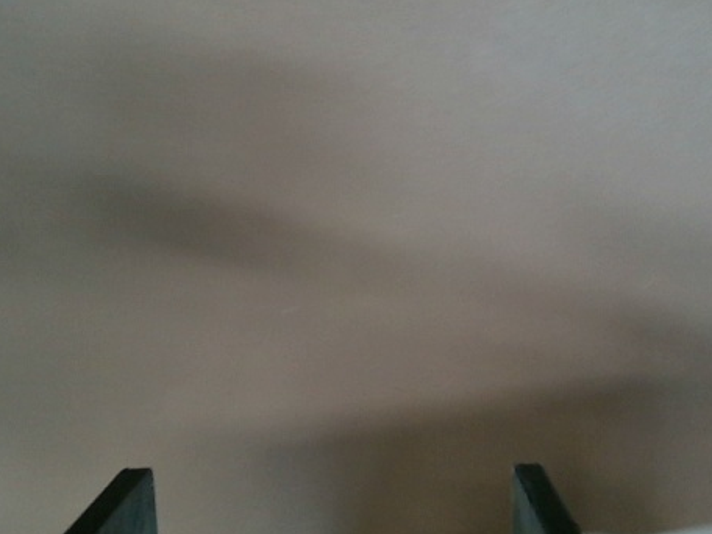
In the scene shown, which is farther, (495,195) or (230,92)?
(495,195)

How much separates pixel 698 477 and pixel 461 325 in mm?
210

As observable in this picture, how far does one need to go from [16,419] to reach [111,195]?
16.6 centimetres

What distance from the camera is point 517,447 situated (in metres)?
0.405

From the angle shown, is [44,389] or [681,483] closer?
[44,389]

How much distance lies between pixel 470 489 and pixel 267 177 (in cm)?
25.2

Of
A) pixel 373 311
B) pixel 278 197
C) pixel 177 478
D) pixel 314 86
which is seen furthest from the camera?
pixel 177 478

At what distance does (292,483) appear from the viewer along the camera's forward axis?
1.355 ft

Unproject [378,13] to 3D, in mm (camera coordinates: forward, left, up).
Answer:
(309, -12, 132)

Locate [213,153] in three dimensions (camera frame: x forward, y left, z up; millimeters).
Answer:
(334, 78, 63)

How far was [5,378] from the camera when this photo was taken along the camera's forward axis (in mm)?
382

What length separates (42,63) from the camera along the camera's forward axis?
1.038 feet

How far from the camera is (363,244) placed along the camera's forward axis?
0.354 metres

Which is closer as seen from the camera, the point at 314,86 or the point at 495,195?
the point at 314,86

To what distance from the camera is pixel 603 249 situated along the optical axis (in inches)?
14.02

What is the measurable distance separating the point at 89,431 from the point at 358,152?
0.250m

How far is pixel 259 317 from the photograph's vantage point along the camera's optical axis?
14.55 inches

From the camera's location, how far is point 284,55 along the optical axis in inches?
12.44

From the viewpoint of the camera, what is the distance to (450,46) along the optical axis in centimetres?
31.5

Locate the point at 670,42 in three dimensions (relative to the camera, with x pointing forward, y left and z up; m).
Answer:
(0.315, -0.169, 0.121)

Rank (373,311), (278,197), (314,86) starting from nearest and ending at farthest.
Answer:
(314,86) → (278,197) → (373,311)

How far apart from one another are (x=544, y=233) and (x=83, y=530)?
292 millimetres

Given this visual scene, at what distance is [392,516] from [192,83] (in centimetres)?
31.0
